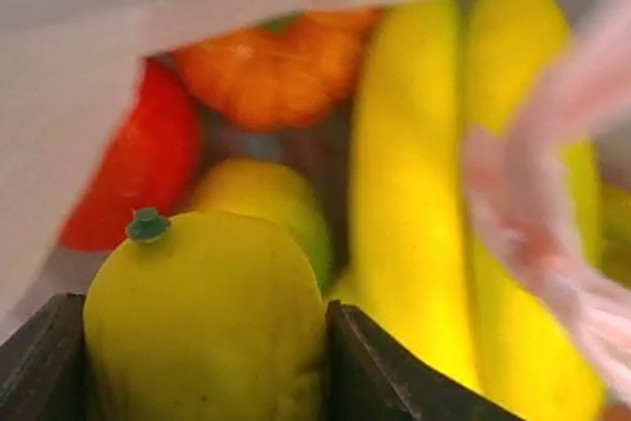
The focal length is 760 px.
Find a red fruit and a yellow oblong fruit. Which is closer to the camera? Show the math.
Red fruit: at (133, 158), depth ≈ 26.3 cm
Yellow oblong fruit: at (206, 412), depth ≈ 11.4 cm
Compare the depths: 11.4 < 26.3
Closer to the camera: yellow oblong fruit
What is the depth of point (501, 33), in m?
0.224
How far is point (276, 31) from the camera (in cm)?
25.0
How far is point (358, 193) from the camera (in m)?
0.238
